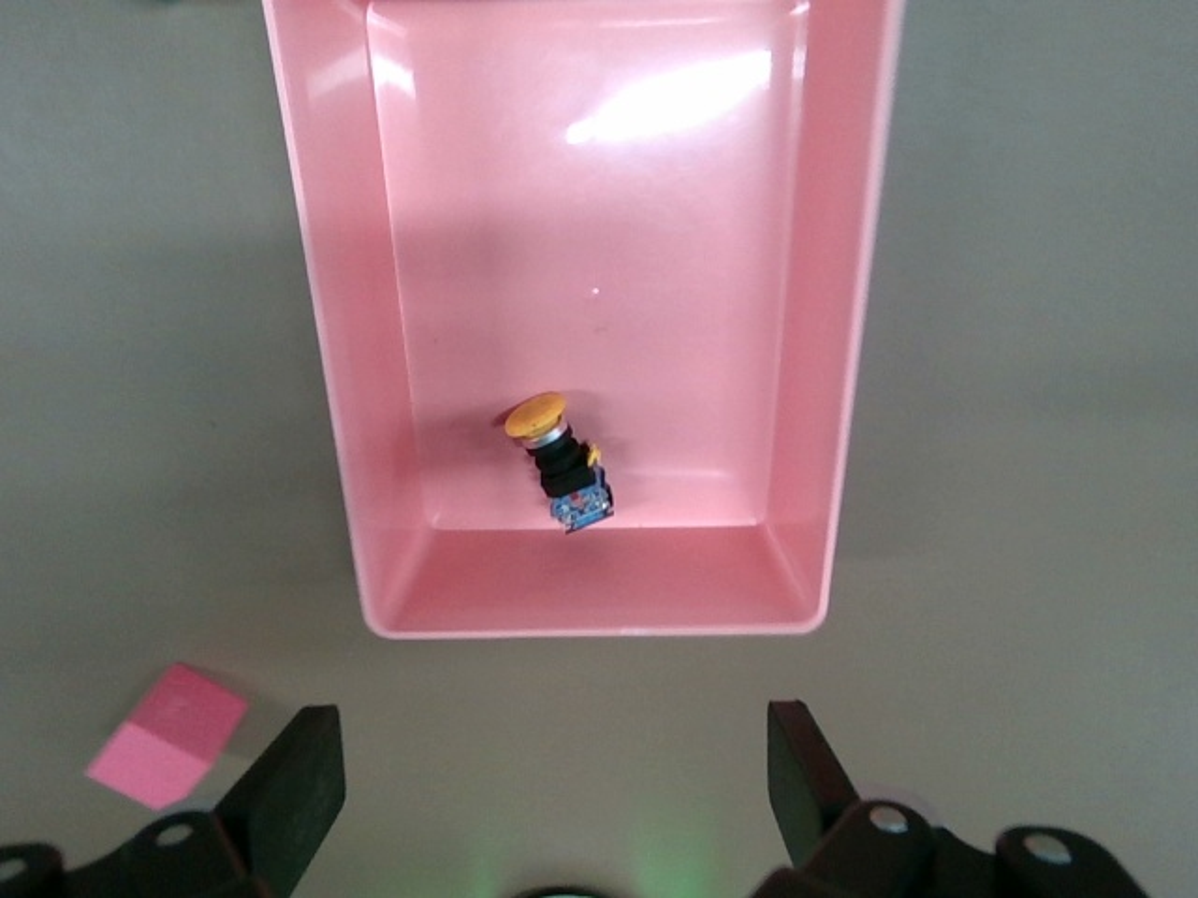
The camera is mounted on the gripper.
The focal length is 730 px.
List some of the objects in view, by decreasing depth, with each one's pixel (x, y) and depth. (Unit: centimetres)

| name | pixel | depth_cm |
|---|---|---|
| pink block | [165, 747] | 46.6 |
| pink plastic bin | [657, 216] | 39.5 |

